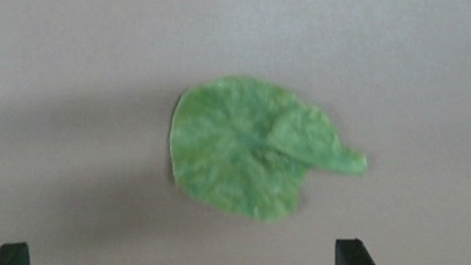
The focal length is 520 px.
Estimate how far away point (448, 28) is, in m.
0.381
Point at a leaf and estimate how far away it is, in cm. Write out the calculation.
Pixel: (246, 141)
Opposite edges: (240, 213), (289, 91)
Span in the image = sqrt((289 - 240)**2 + (213 - 91)**2) = 131 px
Physical span ~ 9.8 cm
Distance = focal length * physical span / span in the image = 520 * 9.8 / 131 = 38.9 cm
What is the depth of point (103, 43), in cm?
38.8
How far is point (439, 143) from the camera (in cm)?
38.3
